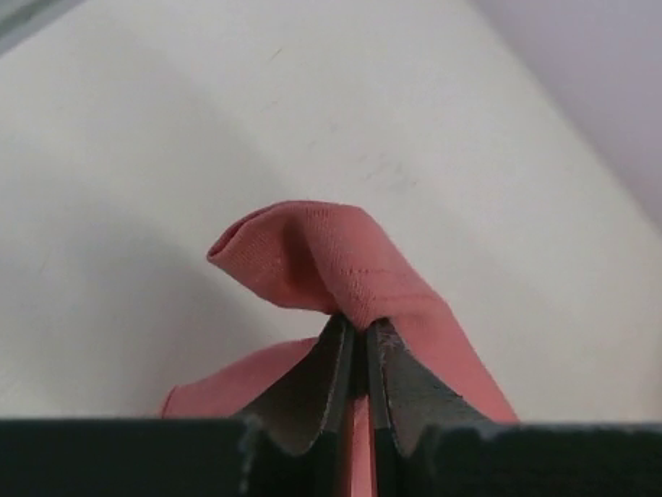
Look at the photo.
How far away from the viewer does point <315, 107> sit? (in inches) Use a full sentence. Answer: The camera is separated from point <315, 107> by 18.9 inches.
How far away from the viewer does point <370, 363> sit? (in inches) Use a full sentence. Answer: The camera is separated from point <370, 363> by 4.1 inches.
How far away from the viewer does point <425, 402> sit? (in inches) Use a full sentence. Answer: The camera is separated from point <425, 402> by 3.3 inches.
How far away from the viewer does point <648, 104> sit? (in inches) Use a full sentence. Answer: The camera is separated from point <648, 104> by 22.8 inches.
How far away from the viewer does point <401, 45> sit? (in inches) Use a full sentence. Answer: The camera is separated from point <401, 45> by 21.1 inches.
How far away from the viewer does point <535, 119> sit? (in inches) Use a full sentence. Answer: The camera is separated from point <535, 119> by 23.6 inches.
